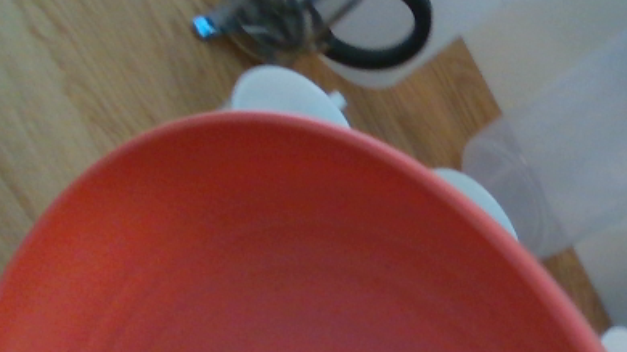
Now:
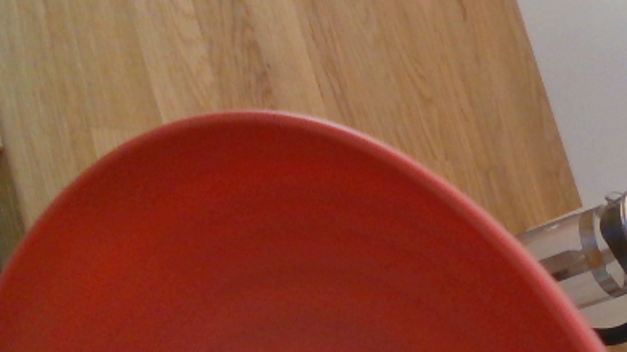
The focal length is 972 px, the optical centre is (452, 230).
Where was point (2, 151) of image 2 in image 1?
out of view
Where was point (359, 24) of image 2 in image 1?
out of view
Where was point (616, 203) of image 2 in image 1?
out of view
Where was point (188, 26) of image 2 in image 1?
out of view
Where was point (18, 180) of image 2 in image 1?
out of view
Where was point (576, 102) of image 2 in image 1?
out of view
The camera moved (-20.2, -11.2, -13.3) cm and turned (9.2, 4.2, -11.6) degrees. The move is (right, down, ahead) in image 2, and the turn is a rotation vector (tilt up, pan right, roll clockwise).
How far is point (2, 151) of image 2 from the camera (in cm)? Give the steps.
Match in image 1: out of view, so can't triangulate
Estimated depth ≈ 45.8 cm
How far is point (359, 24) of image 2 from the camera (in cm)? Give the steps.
Match in image 1: out of view, so can't triangulate
Estimated depth ≈ 74.6 cm
